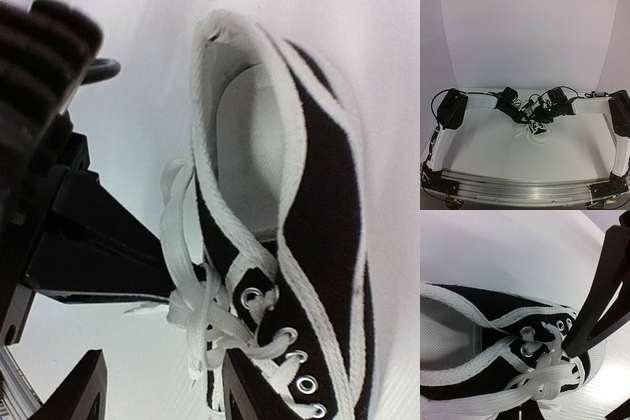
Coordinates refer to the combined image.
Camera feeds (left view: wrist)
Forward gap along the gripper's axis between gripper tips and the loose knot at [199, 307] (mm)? About 19 mm.
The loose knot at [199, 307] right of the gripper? Yes
